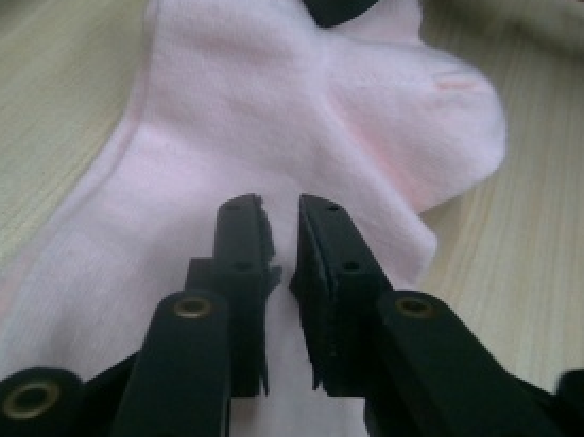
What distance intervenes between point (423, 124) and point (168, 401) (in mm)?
89

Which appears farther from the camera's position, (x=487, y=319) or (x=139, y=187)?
(x=487, y=319)

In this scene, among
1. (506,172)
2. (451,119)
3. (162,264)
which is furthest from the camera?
(506,172)

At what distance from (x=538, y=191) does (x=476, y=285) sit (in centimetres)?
5.2

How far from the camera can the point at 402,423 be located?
0.065m

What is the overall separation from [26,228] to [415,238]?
0.288 feet

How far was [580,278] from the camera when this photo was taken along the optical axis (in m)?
0.156

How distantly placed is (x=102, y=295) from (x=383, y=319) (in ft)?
0.179

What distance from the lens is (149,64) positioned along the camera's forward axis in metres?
0.100

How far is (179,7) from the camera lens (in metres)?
0.092

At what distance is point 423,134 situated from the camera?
0.376ft

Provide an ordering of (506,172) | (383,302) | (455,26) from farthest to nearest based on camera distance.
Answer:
1. (455,26)
2. (506,172)
3. (383,302)

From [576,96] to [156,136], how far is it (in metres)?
0.185

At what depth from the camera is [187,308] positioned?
0.065 m

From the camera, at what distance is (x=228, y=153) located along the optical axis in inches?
4.34

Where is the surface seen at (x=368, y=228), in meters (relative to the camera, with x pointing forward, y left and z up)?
(0.110, -0.017, -0.002)

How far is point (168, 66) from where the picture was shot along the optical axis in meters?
0.099

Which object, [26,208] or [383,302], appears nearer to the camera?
[383,302]

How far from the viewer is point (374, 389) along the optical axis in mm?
74

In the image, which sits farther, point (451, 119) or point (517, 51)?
point (517, 51)

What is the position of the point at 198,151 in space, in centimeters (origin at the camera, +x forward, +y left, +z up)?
(10.9, 2.3, 1.6)

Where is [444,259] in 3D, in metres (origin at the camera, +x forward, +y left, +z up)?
(0.139, -0.043, -0.012)

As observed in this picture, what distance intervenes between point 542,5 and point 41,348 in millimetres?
265
